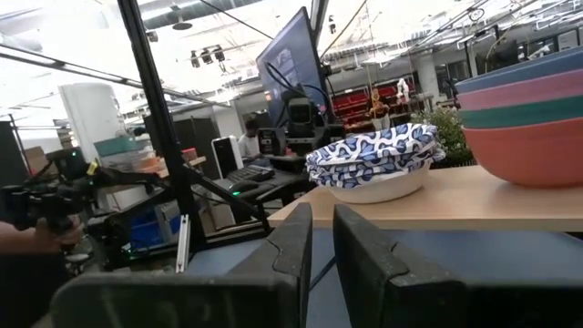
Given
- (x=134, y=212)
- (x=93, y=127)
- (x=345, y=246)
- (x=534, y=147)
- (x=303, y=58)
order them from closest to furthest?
(x=345, y=246) < (x=534, y=147) < (x=134, y=212) < (x=303, y=58) < (x=93, y=127)

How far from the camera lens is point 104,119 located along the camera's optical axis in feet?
11.970

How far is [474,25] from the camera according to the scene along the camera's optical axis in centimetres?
473.0

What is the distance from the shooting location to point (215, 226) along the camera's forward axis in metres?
0.898

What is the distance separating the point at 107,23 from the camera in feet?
12.028

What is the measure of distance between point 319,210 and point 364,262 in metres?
0.341

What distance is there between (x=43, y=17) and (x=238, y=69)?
246.7 centimetres

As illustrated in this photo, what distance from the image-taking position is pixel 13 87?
137.89 inches

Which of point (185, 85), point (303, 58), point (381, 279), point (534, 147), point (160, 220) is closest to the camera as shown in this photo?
point (381, 279)

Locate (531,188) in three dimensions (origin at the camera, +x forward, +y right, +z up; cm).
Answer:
(30.6, 24.9, -2.4)

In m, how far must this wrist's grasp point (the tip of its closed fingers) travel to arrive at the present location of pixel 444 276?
0.055

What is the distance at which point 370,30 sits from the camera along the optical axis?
4.779 metres

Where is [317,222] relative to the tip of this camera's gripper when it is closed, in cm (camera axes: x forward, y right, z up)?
(27.2, 2.0, -5.5)

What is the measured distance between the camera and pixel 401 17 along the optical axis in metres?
4.768

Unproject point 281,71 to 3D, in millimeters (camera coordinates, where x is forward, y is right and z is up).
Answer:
(1410, -55, 449)

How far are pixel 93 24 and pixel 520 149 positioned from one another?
458.1 centimetres

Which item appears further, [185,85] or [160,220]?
[185,85]

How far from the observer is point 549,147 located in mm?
261

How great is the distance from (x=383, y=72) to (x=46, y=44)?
467.3 centimetres

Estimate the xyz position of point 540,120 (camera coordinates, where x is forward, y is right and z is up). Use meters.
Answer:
(0.255, 0.216, 0.039)

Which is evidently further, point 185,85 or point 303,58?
point 185,85

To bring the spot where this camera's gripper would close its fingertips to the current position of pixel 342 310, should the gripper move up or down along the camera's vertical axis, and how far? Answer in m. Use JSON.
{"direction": "down", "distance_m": 0.185}

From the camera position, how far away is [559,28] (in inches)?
175.31

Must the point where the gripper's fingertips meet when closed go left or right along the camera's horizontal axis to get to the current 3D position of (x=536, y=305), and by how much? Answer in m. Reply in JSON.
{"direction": "right", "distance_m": 0.019}

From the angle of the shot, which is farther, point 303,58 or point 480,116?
point 303,58

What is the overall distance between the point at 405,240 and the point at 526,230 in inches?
12.62

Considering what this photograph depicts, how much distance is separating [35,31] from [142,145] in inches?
90.47
